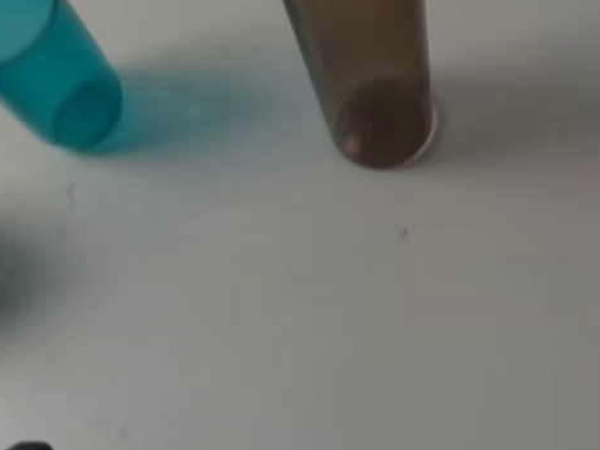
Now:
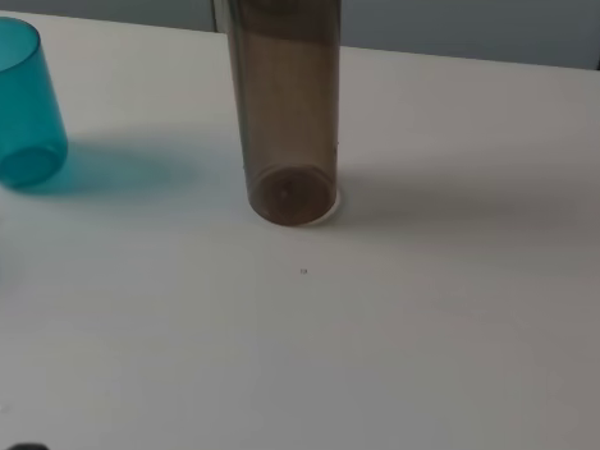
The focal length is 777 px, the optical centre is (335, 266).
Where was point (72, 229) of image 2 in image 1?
[146, 198]
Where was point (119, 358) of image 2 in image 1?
[222, 359]
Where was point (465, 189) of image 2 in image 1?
[591, 85]
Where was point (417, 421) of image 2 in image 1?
[546, 416]
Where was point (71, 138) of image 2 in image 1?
[121, 72]
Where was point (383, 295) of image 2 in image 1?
[497, 254]
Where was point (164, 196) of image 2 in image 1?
[237, 140]
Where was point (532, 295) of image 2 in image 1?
out of view
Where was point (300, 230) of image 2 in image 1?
[394, 172]
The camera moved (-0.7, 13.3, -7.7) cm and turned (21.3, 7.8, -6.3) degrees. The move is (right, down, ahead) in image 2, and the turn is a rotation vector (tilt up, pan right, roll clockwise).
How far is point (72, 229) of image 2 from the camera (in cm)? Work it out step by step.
Same point in image 1: (146, 198)
Lens distortion: small
Corrected for the turn = (146, 198) rotated by (-21.3, -7.8, 6.3) degrees = (13, 468)
Shift in y = 468 - 229 = 239 px
Pixels from centre = 468 - 266 = 202 px
Depth = (focal length * move down - pixels from centre * move ahead) / shift = (777 * 13.3 - 202 * (-7.7)) / 239 = (10334.1 - (-1555.4)) / 239 = 11889.5 / 239 = 49.7 cm
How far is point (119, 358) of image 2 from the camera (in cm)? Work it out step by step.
Same point in image 1: (222, 359)
Lens distortion: small
Corrected for the turn = (222, 359) rotated by (-21.3, -7.8, 6.3) degrees = (60, 668)
Shift in y = 668 - 358 = 310 px
Pixels from centre = 668 - 266 = 402 px
Depth = (focal length * move down - pixels from centre * move ahead) / shift = (777 * 13.3 - 402 * (-7.7)) / 310 = (10334.1 - (-3095.4)) / 310 = 13429.5 / 310 = 43.3 cm
